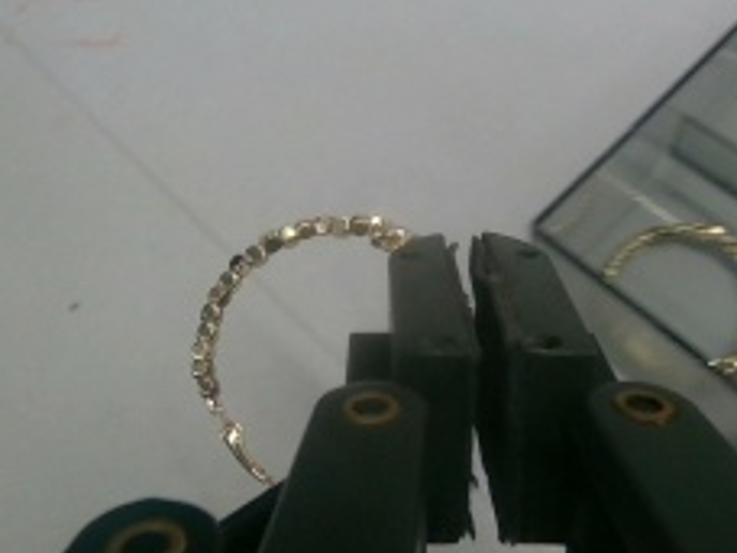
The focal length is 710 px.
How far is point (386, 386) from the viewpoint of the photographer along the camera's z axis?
0.250 ft

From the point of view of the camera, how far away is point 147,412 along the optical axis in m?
0.185

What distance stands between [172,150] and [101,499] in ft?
0.343

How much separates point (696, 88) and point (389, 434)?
0.146 meters

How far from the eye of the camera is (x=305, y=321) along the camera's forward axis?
0.625 ft

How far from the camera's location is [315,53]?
0.762 feet

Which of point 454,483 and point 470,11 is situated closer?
point 454,483

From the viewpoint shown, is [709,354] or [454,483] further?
[709,354]

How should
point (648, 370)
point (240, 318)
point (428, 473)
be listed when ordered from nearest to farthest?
point (428, 473) < point (648, 370) < point (240, 318)

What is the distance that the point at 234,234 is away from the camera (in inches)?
8.09

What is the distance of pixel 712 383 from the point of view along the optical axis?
0.162 m

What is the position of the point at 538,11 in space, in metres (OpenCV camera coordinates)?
(0.057, -0.088, 0.229)

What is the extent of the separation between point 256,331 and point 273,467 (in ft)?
0.120

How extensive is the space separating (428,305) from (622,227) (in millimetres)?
118

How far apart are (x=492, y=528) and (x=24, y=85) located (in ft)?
0.680

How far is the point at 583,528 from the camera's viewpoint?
73 mm

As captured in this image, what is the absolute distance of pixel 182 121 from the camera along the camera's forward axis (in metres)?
0.227

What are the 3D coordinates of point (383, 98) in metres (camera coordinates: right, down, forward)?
(0.005, -0.056, 0.221)

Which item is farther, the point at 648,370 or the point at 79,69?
the point at 79,69

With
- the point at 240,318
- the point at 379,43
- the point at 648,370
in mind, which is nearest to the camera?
the point at 648,370

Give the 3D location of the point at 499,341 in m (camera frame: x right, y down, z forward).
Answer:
(0.015, 0.007, 0.080)

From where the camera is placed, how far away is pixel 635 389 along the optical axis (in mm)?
72

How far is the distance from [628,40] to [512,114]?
0.048 meters
